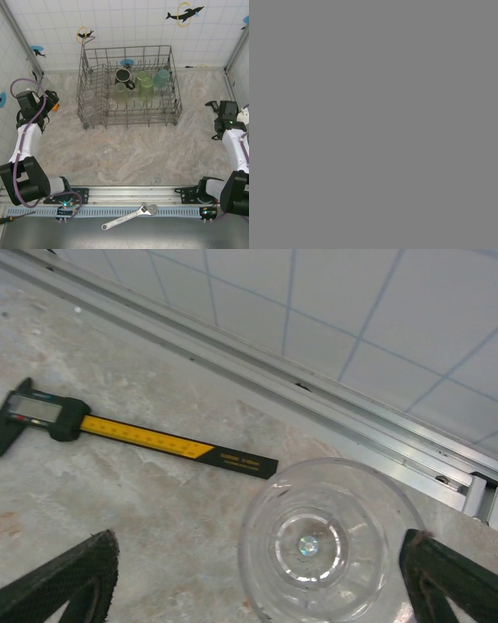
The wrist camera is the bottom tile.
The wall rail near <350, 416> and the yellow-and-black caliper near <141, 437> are 17.2 cm apart.
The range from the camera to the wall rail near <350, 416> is 25.7 cm.
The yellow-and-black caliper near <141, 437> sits 23.9 cm from the camera.
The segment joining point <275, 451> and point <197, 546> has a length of 9.0 cm.
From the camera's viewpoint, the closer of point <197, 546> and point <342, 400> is point <197, 546>.
